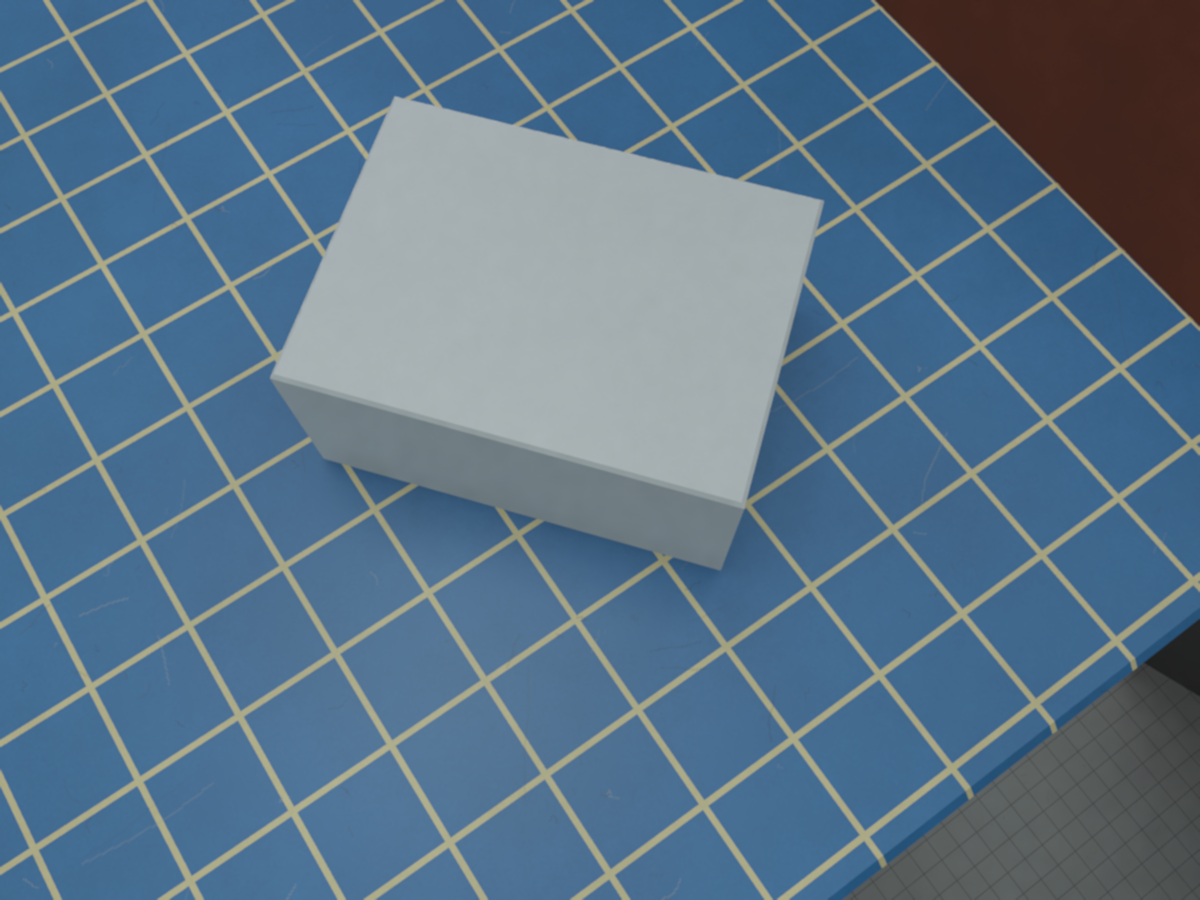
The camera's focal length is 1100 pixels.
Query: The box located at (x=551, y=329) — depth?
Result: 21.4 cm.
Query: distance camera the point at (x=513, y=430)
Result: 20.6 cm.
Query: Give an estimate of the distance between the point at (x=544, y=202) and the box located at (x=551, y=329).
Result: 2.9 cm.
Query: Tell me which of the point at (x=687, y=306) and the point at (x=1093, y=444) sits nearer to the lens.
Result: The point at (x=687, y=306).
